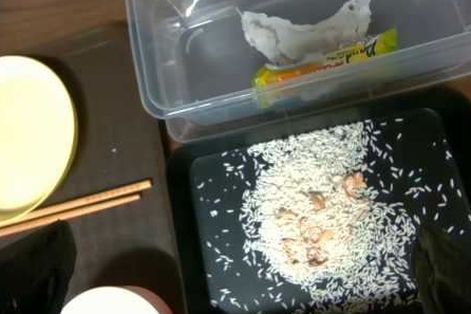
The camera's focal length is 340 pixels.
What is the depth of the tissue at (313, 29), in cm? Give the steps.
Real span ≈ 11.8 cm
Edges: (246, 39), (370, 21)
Span in the image = √((370 − 246)² + (39 − 21)²) = 125 px
Distance = focal length × real span ÷ span in the image = 340 × 11.8 ÷ 125 = 32.1 cm
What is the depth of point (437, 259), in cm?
8.3
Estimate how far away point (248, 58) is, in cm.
35.5
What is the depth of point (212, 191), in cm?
34.1
